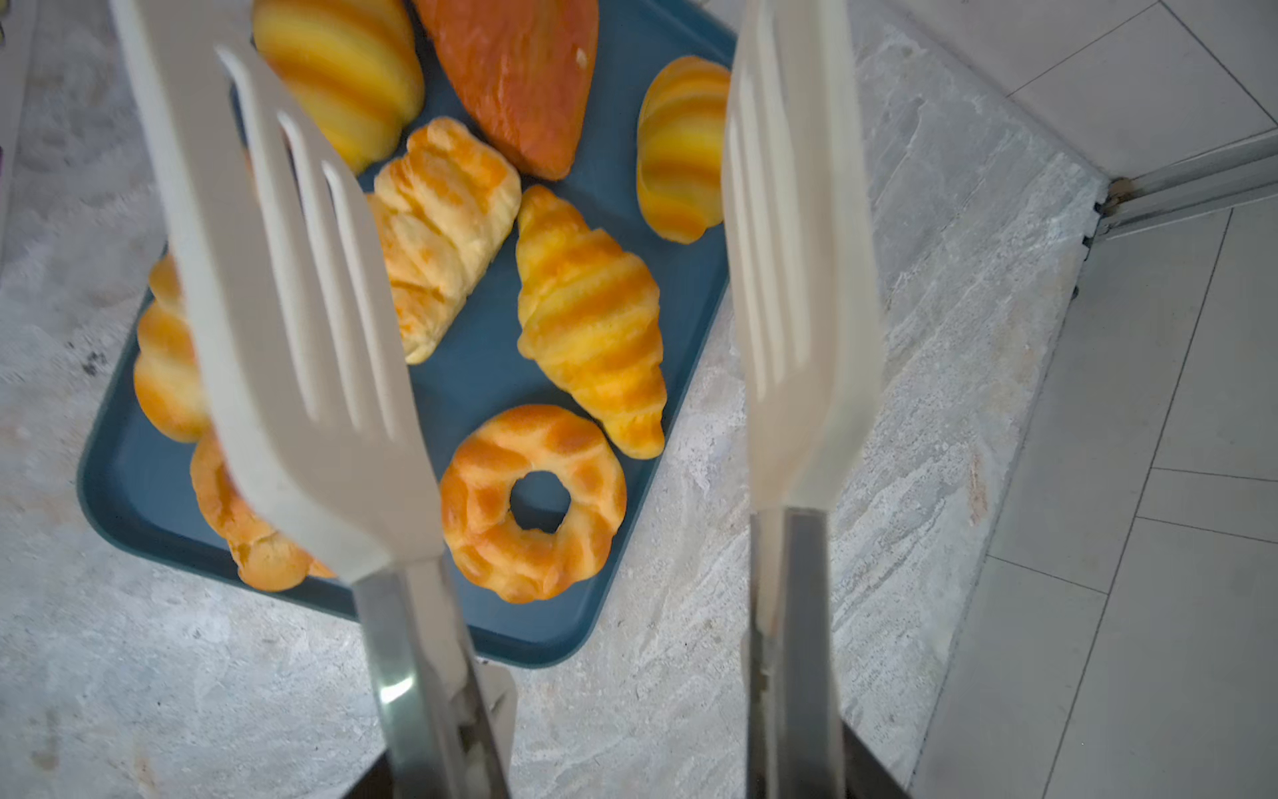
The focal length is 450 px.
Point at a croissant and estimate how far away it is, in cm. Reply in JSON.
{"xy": [588, 295], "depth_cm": 22.8}
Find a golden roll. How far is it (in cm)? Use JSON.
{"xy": [685, 101], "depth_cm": 23.9}
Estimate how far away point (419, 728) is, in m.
0.065
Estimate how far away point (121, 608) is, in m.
0.233
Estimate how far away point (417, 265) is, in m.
0.213
